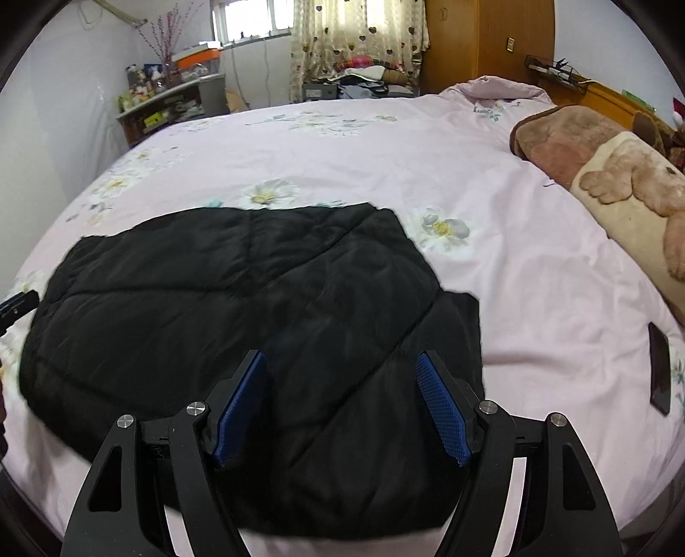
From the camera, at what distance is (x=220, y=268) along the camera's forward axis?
162 mm

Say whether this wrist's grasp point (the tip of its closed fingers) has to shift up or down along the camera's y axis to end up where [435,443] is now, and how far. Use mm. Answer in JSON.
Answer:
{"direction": "down", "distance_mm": 36}

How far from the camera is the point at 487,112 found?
2.469 ft

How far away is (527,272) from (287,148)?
0.52 m

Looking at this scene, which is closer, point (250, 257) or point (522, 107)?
point (250, 257)

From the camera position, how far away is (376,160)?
17.98 inches

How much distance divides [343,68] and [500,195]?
59.54 inches

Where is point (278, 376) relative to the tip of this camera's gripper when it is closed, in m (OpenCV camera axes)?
(-0.031, 0.007, -0.007)

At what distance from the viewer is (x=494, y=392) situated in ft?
0.60

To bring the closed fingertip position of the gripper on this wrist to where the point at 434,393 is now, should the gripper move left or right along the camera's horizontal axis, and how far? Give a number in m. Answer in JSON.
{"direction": "right", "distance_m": 0.035}

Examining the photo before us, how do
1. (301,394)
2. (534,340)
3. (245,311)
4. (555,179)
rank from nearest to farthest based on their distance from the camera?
(301,394), (245,311), (534,340), (555,179)

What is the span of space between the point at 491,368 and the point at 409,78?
6.248ft

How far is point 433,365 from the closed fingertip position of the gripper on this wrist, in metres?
0.05

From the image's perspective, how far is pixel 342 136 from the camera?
0.56 m

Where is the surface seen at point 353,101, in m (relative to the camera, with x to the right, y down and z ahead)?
(0.055, -0.765, 0.890)

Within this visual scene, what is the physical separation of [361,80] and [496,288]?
1.60 metres

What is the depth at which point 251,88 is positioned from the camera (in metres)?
1.45

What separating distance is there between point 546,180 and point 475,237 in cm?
34.0

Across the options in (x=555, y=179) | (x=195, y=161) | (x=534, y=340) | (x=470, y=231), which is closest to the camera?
(x=534, y=340)

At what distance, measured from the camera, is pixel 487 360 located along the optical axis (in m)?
0.20

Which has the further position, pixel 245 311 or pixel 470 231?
pixel 470 231

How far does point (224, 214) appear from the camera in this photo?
8.32 inches

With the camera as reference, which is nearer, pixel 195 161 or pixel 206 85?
pixel 195 161

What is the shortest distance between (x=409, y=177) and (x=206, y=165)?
44.7 centimetres

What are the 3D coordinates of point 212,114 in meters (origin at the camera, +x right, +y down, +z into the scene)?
(-0.827, -1.112, 1.282)

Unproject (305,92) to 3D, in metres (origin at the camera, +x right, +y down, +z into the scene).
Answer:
(-0.223, -1.239, 1.337)

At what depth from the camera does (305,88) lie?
132.6 centimetres
